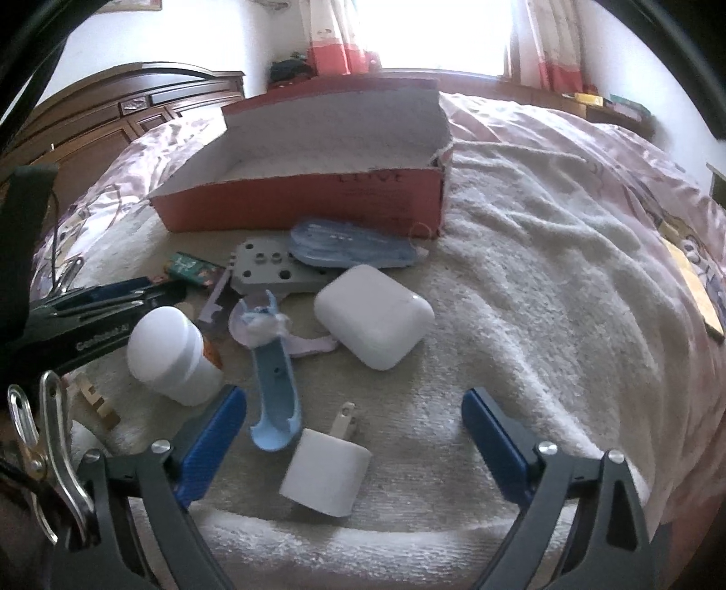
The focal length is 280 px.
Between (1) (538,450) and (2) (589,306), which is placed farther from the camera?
(2) (589,306)

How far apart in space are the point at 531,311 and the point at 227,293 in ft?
0.597

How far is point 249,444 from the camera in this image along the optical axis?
0.380 feet

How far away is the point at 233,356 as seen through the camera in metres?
0.146

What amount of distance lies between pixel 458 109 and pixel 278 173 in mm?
349

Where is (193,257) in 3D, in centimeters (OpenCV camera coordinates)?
(-12.6, -4.2, 19.4)

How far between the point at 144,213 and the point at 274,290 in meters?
0.311

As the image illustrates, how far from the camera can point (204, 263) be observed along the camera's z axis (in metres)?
0.184

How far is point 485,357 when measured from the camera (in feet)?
0.408

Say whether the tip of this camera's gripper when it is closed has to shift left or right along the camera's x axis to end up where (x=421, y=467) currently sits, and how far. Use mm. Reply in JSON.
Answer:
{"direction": "right", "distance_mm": 28}

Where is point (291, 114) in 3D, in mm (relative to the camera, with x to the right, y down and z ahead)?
(-69, -223, 254)

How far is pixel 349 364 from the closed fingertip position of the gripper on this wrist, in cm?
1.2

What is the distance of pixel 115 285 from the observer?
16.0cm

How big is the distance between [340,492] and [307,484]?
12 millimetres

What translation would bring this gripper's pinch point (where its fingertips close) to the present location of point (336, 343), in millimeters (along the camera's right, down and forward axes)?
(-9, -19, 12)

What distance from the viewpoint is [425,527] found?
0.277 ft

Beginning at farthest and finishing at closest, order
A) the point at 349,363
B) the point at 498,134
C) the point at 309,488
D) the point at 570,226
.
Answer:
the point at 498,134, the point at 570,226, the point at 349,363, the point at 309,488

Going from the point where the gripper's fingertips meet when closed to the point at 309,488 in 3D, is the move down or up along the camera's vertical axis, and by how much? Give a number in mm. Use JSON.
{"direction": "down", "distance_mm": 26}

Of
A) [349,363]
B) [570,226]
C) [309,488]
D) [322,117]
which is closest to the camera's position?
[309,488]

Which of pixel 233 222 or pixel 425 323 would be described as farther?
pixel 233 222

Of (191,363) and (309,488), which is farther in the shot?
(191,363)

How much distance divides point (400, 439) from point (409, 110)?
0.291 m

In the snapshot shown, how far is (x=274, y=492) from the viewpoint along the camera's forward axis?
0.101m

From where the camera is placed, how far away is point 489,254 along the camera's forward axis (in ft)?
0.546

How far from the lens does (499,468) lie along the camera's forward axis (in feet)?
0.232

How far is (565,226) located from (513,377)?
14.1 centimetres

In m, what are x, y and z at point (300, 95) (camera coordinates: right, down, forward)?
(-0.056, -0.235, 0.233)
